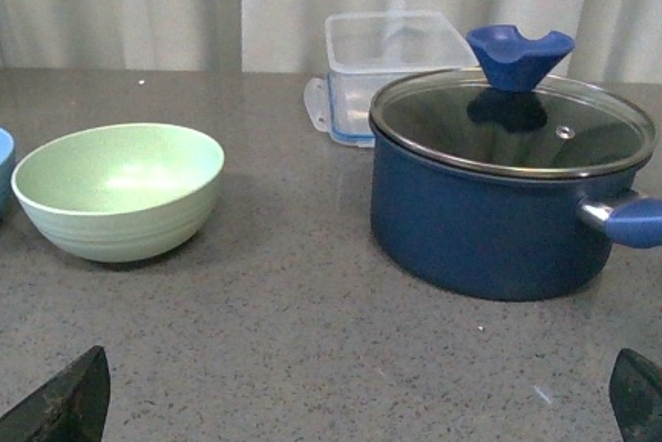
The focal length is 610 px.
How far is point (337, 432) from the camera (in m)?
0.273
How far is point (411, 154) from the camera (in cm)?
33.0
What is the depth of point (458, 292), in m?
0.358
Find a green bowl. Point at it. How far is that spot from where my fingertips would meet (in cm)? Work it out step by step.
Where the fingertips would meet: pixel (346, 364), depth ≈ 10.0 cm
Green bowl: pixel (115, 192), depth ≈ 44.1 cm
Ahead = object depth − fingertip depth = 44.1 − 10.0 = 34.1 cm
Right of the fingertips ≈ -14.0 cm
Down from the fingertips ≈ -4.7 cm
Total distance = √(ahead² + right² + down²) = √(34.1² + (-14.0)² + (-4.7)²) = 37.2 cm
